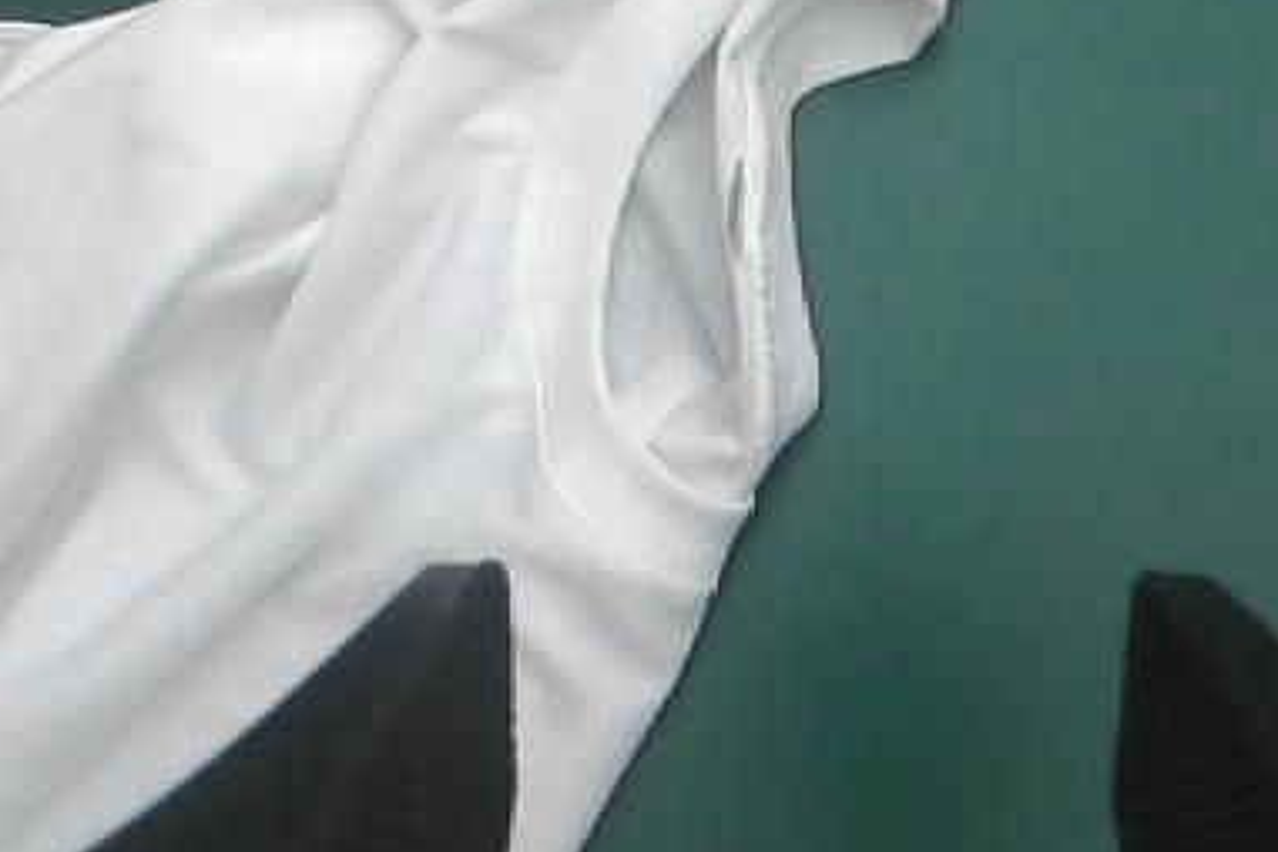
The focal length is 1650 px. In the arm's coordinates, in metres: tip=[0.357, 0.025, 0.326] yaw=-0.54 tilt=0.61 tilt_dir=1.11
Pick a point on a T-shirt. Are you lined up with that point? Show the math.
T-shirt: pixel (192, 313)
Where the gripper would land if it went straight down: (862, 670)
Error right in the picture: about -0.152 m
Error up in the picture: about 0.076 m
Picture right, in the arm's axes = (cos(yaw), sin(yaw)) = (cos(-0.54), sin(-0.54)) = (0.858, -0.514)
Picture up, in the arm's axes = (-sin(yaw), cos(yaw)) = (0.514, 0.858)
Move = error right * picture right + error up * picture up = -0.152 * (0.858, -0.514) + 0.076 * (0.514, 0.858) = (-0.091, 0.143) m
Goal = tip + move = (0.357, 0.025) + (-0.091, 0.143) = (0.266, 0.168) m
Distance to move = sqrt((-0.091)^2 + 0.143^2) = 0.169 m
Lined up (within 0.02 m)? 0.169 >= 0.02, so no
